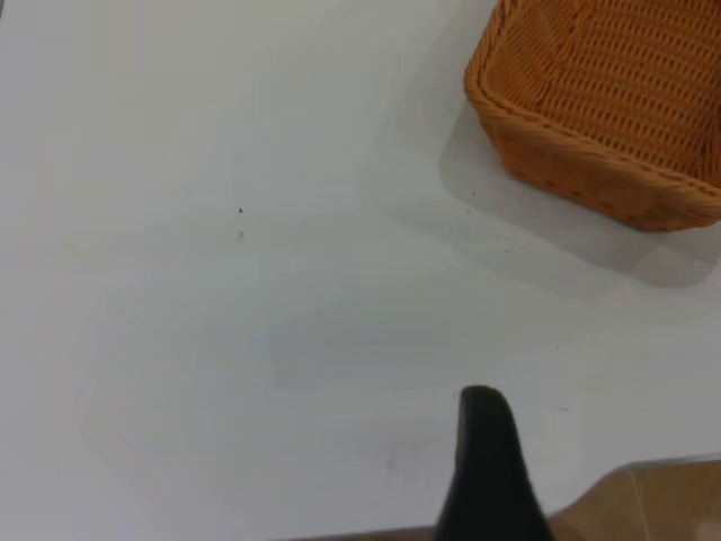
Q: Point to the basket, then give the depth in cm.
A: column 597, row 113, 51.9 cm
